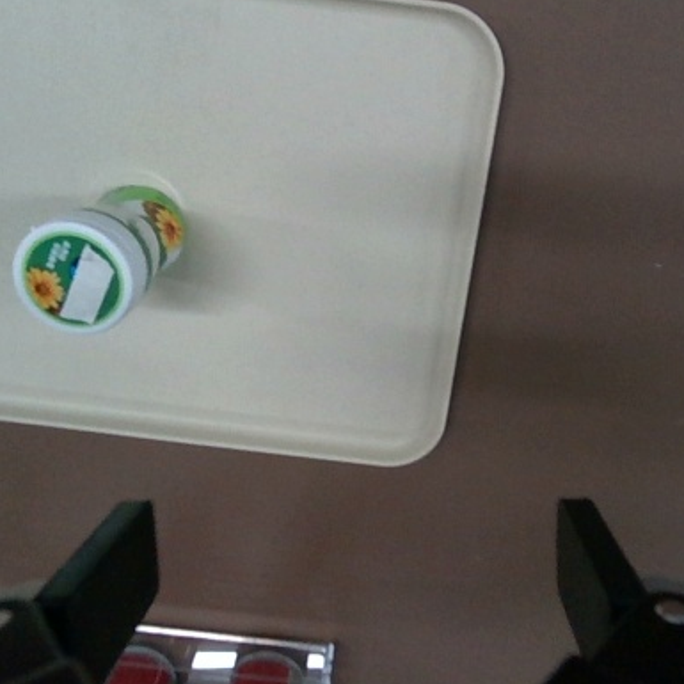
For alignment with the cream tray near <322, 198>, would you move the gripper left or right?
That's left.
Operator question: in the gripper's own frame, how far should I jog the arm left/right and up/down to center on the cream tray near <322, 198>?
Go 3.5 centimetres left and 6.3 centimetres up.
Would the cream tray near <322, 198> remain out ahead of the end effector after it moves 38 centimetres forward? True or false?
false
